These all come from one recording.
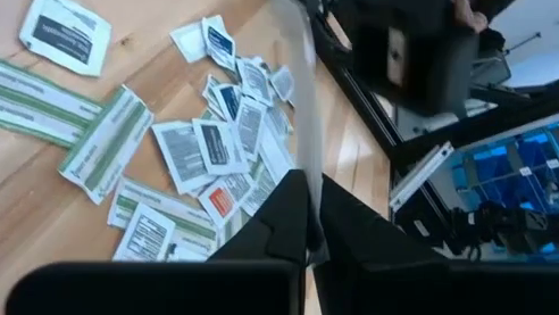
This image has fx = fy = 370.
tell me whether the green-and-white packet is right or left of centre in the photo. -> Left.
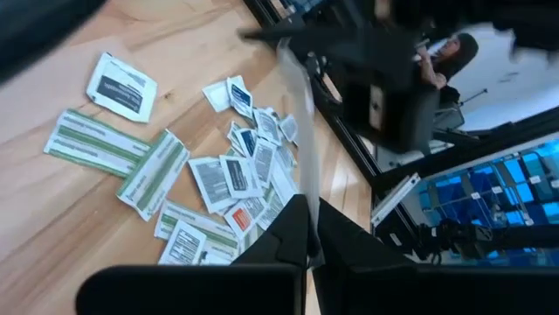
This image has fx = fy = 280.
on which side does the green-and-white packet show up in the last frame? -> Left.
